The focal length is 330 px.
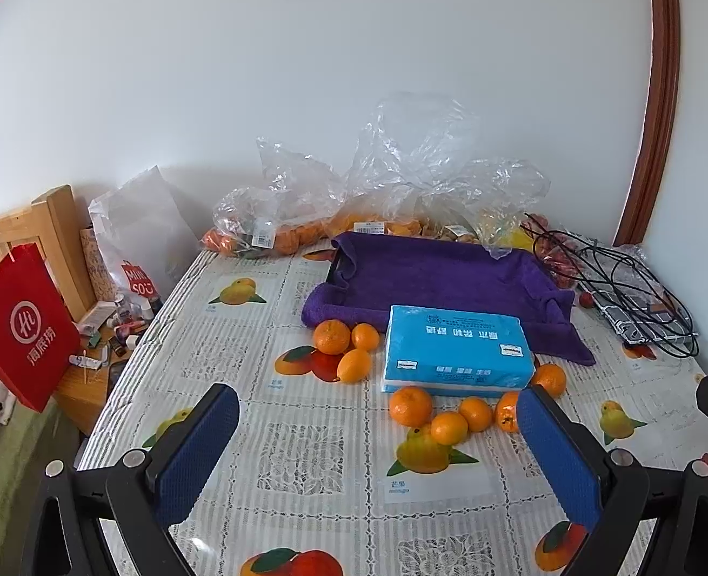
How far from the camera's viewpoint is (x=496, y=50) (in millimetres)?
475

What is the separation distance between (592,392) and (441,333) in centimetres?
22.5

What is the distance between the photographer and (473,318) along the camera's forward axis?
35.2cm

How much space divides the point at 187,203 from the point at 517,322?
0.707m

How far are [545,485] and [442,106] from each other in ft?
1.746

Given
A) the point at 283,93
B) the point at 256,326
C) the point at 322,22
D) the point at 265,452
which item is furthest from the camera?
the point at 283,93

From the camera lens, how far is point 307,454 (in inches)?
10.99

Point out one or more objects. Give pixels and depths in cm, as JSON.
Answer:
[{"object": "tissue box", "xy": [455, 349], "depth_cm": 31.5}]

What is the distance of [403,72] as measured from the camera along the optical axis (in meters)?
0.523

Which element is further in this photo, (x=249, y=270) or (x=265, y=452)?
(x=249, y=270)

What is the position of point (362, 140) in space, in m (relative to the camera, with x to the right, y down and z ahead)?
(0.010, -0.219, 0.459)

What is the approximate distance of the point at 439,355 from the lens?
311mm

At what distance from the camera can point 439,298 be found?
47.2 cm

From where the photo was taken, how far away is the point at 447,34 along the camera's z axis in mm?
470

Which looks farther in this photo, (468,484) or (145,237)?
(145,237)

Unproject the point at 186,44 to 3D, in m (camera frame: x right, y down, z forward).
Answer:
(-0.358, -0.499, 0.482)

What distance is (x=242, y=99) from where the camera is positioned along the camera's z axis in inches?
22.04

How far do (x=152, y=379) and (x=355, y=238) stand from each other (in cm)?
38.3
